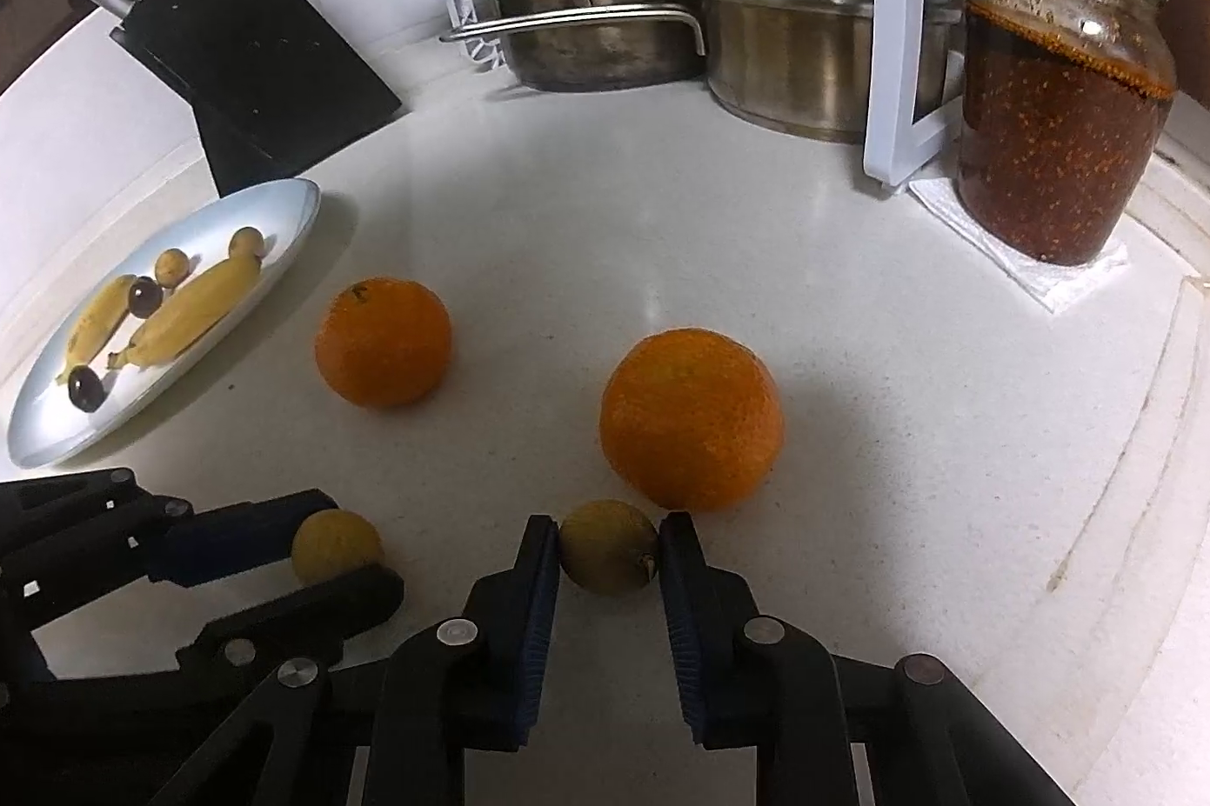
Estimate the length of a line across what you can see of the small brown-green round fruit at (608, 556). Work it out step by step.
Real size: about 2.1 cm
Opposite edges: (608, 500), (608, 594)
Apparent size = 594 - 500 = 94 px
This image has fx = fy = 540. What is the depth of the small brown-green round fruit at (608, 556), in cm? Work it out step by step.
Distance = focal length * real size / apparent size = 540 * 2.1 / 94 = 12.1 cm
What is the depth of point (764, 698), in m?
0.069
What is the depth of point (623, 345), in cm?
18.0
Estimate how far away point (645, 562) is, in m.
0.113
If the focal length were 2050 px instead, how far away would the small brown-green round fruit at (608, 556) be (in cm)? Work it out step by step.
Distance = focal length * real size / apparent size = 2050 * 2.1 / 94 = 45.8 cm
